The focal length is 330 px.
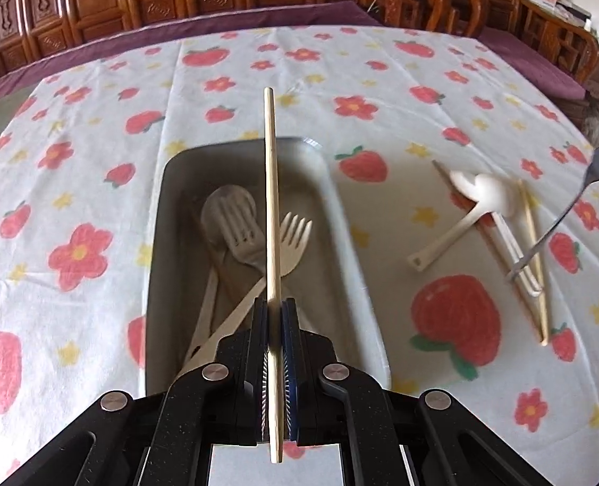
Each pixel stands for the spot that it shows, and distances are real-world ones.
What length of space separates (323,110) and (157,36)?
826 mm

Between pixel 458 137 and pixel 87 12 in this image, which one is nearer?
pixel 458 137

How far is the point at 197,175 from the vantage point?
0.251 m

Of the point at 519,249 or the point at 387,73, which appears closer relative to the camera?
the point at 519,249

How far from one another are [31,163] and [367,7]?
3.891 ft

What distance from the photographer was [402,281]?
24.0 cm

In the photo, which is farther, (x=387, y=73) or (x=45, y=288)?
(x=387, y=73)

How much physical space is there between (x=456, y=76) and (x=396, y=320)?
0.449 metres

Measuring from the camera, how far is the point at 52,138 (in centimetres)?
34.2

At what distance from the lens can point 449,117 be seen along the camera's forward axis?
1.228ft

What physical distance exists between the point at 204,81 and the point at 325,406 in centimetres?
45.1

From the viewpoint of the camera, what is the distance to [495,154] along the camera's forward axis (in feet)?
1.102

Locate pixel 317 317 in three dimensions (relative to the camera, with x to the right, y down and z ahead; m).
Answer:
(0.013, 0.051, 0.223)

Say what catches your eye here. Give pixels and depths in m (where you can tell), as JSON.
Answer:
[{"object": "slotted spatula", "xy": [230, 219], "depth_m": 0.247}, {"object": "light wooden chopstick", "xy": [270, 206]}, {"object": "spoon", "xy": [547, 232], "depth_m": 0.270}, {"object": "pale fork", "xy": [292, 246], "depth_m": 0.234}, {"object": "grey metal tray", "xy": [321, 246], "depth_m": 0.254}]

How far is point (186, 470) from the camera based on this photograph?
4.6cm

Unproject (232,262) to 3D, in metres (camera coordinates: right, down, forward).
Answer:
(-0.051, 0.015, 0.244)

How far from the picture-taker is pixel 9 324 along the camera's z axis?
196mm

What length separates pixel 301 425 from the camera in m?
0.066
